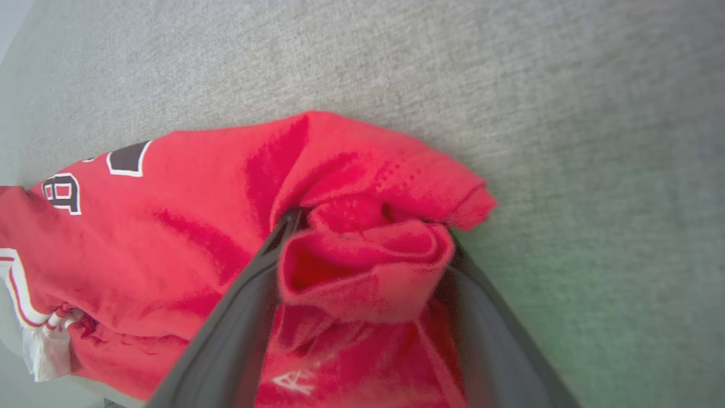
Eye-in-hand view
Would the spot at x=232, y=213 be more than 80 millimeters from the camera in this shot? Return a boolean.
True
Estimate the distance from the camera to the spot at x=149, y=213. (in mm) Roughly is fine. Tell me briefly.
139 millimeters or so.
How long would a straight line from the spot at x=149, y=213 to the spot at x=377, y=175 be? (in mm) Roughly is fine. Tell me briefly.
Approximately 124 millimeters.
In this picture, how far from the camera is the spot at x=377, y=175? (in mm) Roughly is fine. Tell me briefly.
Around 82 millimeters.
